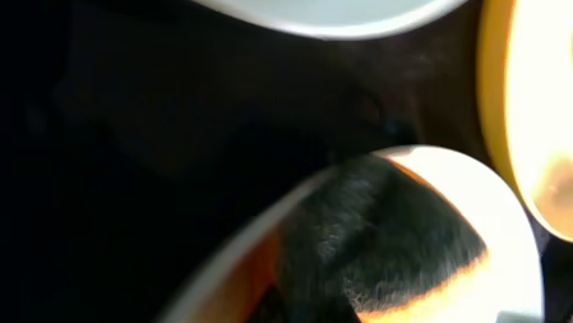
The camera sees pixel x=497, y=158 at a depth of 0.151 m.
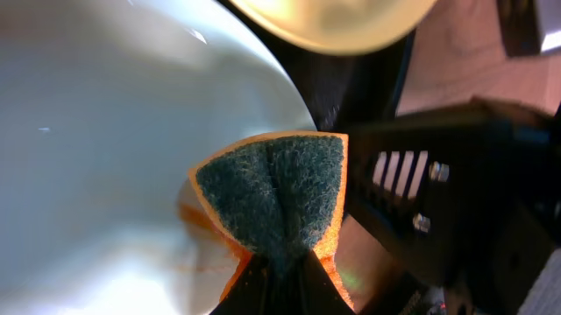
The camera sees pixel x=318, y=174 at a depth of 0.087 m.
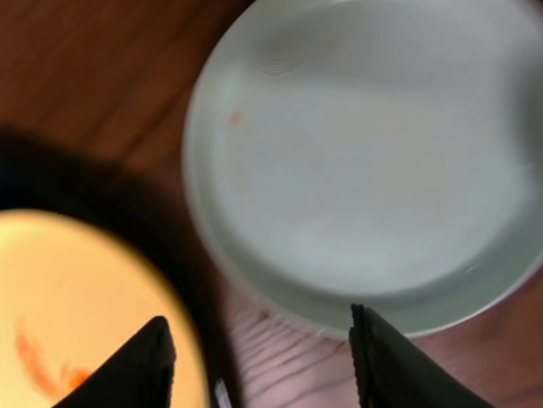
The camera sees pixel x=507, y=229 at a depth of 0.213 m.
